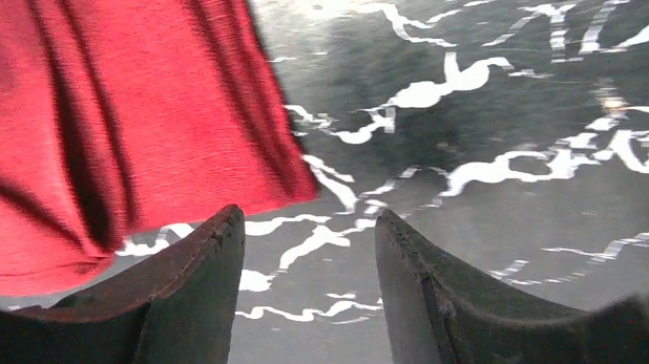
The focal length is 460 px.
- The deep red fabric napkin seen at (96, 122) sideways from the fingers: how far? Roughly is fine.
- left: 0.08 m
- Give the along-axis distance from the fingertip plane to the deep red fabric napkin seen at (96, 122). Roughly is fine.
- roughly 0.04 m
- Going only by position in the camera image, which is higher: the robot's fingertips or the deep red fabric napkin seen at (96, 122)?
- the deep red fabric napkin seen at (96, 122)
